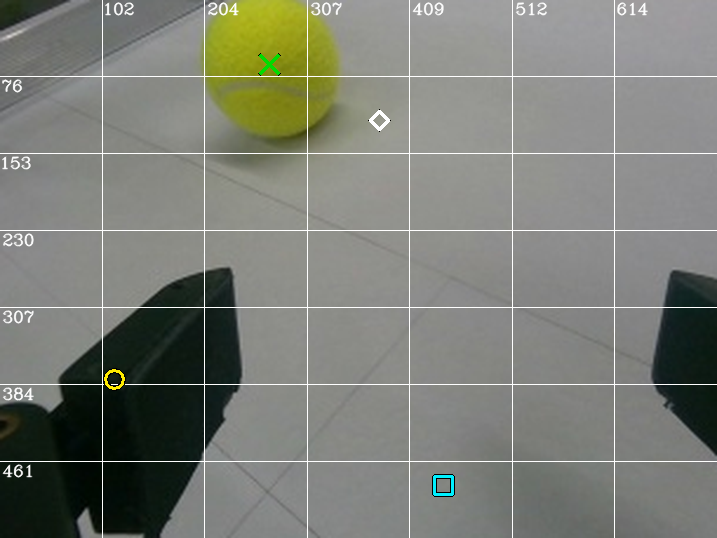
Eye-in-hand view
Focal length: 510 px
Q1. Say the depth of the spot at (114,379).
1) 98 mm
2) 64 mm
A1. 2

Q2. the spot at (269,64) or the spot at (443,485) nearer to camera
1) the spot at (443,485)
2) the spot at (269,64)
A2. 1

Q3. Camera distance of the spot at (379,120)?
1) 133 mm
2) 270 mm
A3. 2

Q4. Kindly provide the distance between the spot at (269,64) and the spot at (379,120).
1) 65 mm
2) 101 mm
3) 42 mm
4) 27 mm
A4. 1

